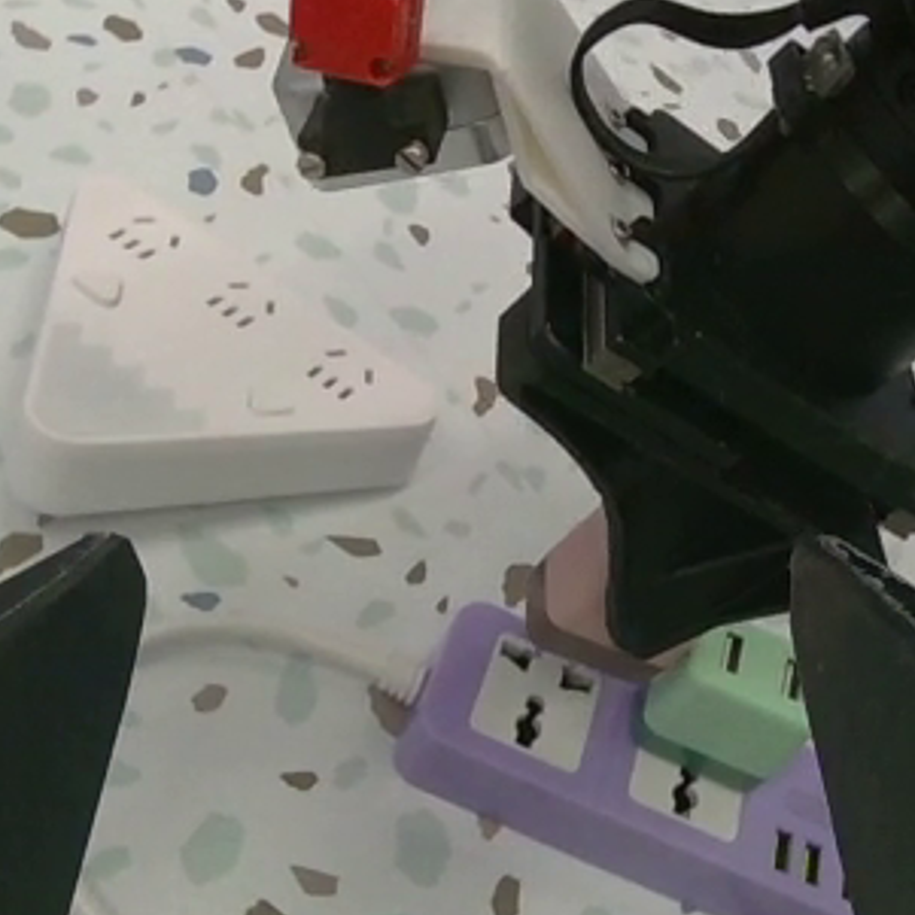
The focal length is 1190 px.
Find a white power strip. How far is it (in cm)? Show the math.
Pixel: (220, 345)
Opposite edges: (35, 332), (424, 445)
Size in pixels = √((424 - 35)² + (445 - 332)²) = 405 px
True size ≈ 12.5 cm
Depth = focal length × true size / size in pixels = 1190 × 12.5 / 405 = 36.7 cm
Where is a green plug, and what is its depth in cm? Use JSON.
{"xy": [737, 700], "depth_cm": 31.4}
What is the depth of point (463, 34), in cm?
19.8
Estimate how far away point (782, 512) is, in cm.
24.3
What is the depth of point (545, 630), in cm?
33.5
